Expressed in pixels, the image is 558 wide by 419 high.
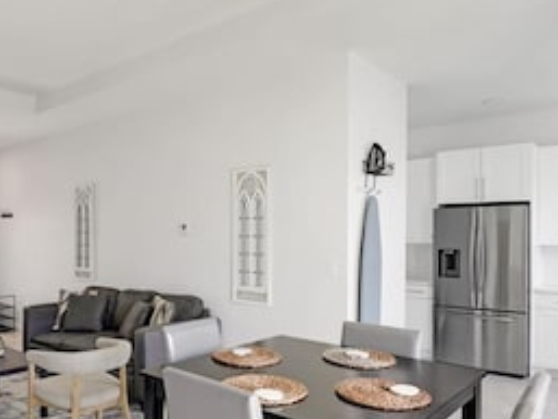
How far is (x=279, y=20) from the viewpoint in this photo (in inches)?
143

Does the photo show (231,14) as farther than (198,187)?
No

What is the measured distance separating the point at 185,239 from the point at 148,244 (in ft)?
1.87

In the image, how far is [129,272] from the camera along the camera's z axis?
18.7 feet

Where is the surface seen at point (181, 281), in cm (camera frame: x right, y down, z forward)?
(-101, 72, 519)

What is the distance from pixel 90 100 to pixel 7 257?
3.72 metres

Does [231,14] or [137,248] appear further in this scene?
[137,248]

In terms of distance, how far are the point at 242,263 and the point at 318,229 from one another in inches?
33.3

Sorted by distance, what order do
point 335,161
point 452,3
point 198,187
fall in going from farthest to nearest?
point 198,187 > point 335,161 > point 452,3

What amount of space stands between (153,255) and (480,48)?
3.42 meters

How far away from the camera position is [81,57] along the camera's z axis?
4519mm

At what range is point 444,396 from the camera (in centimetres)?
206

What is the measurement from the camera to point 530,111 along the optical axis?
645cm

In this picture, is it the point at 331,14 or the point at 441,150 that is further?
the point at 441,150

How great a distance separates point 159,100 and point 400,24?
8.45 ft

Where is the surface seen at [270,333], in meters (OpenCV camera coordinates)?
(-0.12, 1.06, 4.52)

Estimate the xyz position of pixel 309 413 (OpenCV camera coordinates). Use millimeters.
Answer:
(85, 691, 1807)

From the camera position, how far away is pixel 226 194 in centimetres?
487

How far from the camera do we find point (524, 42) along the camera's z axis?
164 inches

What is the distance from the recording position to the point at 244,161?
4.78 metres

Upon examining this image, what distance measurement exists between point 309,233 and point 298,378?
2.17 meters

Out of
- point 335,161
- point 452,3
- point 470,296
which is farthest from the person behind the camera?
point 470,296

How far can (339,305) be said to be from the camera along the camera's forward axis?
4.15 m
